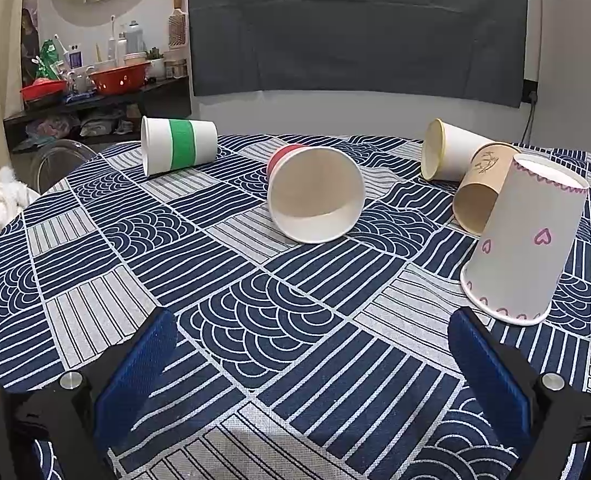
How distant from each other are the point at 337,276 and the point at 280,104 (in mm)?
929

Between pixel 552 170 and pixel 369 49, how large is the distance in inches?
37.10

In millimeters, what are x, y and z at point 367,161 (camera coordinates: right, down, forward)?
(92, -101, 420)

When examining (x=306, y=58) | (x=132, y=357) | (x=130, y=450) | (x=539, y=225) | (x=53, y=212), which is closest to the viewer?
(x=132, y=357)

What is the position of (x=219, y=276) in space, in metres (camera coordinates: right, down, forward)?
(-0.052, 0.025, 0.227)

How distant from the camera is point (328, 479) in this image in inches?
4.40

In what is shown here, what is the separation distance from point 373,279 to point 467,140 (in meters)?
0.216

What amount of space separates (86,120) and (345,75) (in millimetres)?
828

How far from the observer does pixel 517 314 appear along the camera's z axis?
171 mm

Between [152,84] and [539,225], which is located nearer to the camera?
[539,225]

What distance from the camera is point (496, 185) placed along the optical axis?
9.30 inches

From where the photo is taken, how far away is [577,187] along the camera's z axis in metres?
0.133

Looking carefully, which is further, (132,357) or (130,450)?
(130,450)

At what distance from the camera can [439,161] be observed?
1.079ft

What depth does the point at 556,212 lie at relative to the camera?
140mm

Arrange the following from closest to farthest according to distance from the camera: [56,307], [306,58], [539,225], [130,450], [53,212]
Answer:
[130,450] < [539,225] < [56,307] < [53,212] < [306,58]

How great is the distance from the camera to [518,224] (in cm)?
15.7

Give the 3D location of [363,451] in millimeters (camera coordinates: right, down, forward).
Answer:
(28, 91, 122)

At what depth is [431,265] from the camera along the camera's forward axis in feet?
0.764

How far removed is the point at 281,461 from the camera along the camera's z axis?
0.393 ft

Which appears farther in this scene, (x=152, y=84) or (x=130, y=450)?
(x=152, y=84)

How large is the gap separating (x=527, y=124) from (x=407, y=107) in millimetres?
501

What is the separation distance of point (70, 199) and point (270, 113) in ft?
2.697
